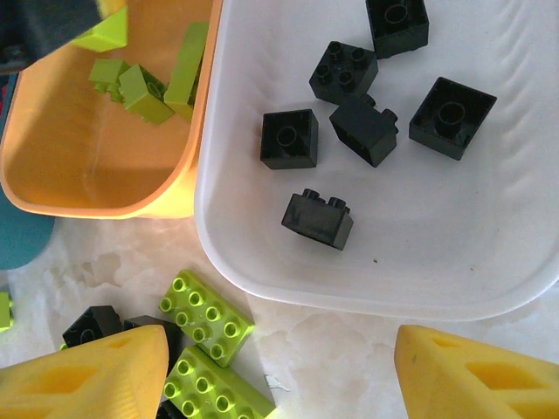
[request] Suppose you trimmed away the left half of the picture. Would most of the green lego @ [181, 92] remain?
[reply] no
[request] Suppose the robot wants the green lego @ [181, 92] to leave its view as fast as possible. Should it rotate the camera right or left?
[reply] right
